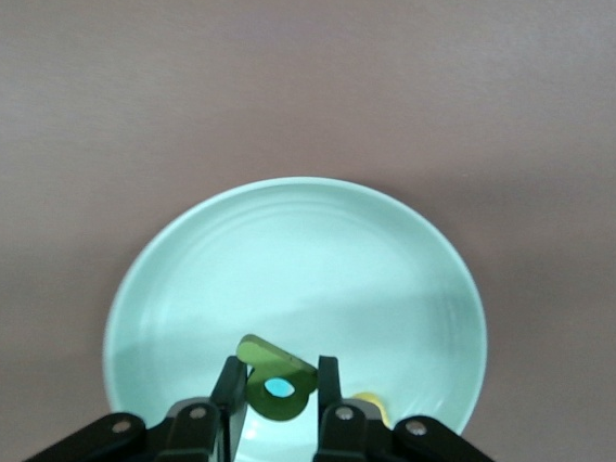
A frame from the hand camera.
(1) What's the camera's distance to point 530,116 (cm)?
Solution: 22.6 centimetres, roughly.
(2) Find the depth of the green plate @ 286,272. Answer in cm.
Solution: 23.0 centimetres or so.
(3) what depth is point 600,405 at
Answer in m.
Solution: It's about 0.264 metres away.
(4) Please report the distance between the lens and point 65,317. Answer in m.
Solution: Point 65,317 sits about 0.230 metres away.
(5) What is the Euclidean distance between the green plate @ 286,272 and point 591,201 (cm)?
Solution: Approximately 17.9 centimetres.
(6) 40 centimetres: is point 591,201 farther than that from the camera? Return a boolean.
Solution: false
